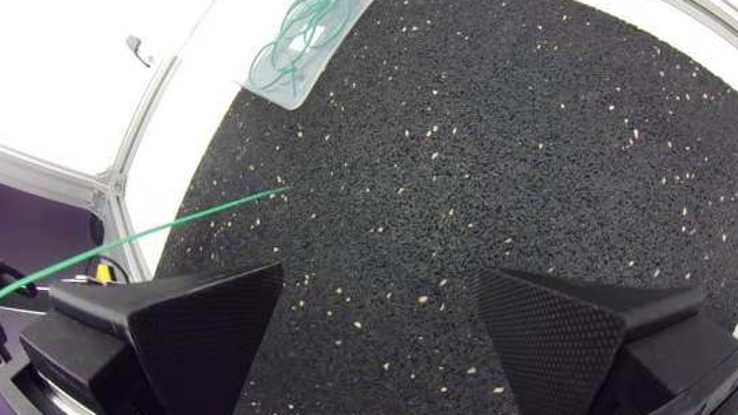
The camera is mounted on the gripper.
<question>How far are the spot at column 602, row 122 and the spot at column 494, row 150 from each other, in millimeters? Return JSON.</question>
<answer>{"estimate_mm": 92}</answer>
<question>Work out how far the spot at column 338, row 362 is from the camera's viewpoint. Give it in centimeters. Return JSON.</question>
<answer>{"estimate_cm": 24.4}</answer>
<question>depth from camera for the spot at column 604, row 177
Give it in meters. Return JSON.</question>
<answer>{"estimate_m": 0.176}</answer>
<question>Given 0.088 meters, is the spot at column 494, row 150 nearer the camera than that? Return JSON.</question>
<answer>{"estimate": false}</answer>
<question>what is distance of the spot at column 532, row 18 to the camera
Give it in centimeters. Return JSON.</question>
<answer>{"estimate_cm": 21.6}</answer>
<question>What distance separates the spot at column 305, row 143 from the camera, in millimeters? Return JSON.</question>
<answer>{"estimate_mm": 303}</answer>
